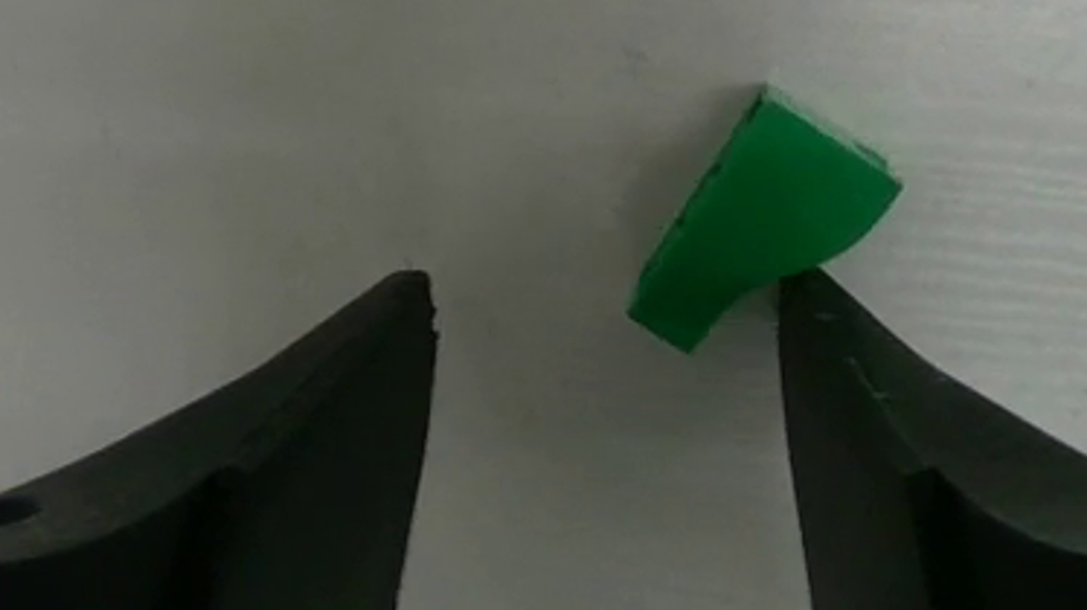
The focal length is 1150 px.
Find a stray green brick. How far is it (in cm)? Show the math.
Position in the image: (762, 219)
Opposite edges: (686, 353), (836, 131)
Span in pixels = sqrt((836 - 686)^2 + (353 - 131)^2) = 268 px
True span ≈ 3.5 cm
Distance = focal length * true span / span in pixels = 1150 * 3.5 / 268 = 15.0 cm
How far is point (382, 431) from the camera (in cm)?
12.3
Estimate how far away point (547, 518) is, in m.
0.161
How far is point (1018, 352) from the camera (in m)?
0.151
